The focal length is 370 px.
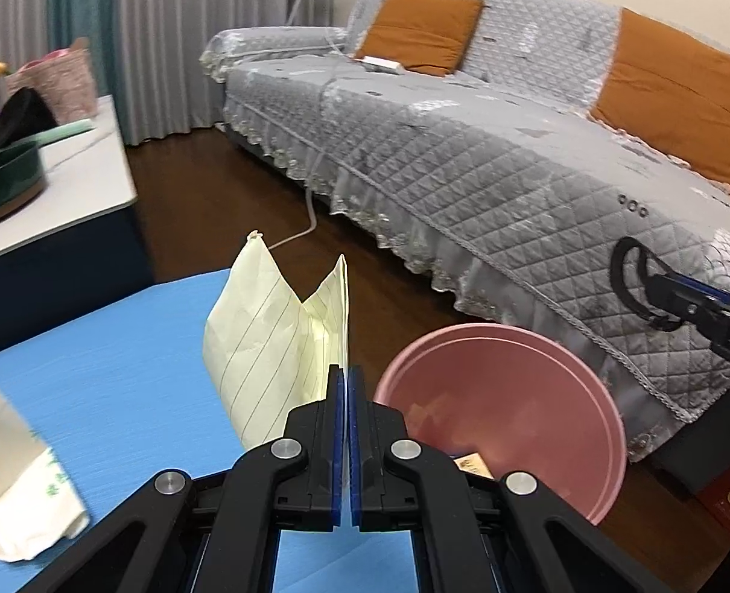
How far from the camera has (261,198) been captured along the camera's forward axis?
47.71 inches

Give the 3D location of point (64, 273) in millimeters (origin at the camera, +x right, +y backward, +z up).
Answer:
(-284, -268, 19)

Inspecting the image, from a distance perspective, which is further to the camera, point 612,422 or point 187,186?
point 187,186

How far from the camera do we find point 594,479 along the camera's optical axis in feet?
0.935

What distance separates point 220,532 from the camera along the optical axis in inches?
2.06

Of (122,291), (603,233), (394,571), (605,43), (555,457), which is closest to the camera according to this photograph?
(394,571)

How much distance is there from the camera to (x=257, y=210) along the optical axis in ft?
3.753

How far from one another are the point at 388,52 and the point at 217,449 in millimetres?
1452

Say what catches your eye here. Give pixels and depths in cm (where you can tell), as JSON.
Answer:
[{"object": "blue table", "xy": [104, 372], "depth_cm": 25.2}, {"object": "grey quilted sofa", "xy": [527, 161], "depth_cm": 50.8}, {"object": "white crumpled bag", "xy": [8, 475]}, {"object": "bin", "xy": [502, 408], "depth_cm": 42.7}]

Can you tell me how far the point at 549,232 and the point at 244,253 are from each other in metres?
0.515

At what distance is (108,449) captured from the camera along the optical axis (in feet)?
0.666

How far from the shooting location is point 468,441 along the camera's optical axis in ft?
1.576

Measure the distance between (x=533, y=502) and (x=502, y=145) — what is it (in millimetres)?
582

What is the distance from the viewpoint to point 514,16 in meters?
0.951

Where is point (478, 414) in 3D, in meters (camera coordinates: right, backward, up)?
(0.146, -0.445, -0.151)

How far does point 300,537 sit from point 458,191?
1.958ft

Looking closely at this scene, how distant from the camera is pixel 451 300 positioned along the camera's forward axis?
849 mm

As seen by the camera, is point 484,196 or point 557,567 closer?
point 557,567
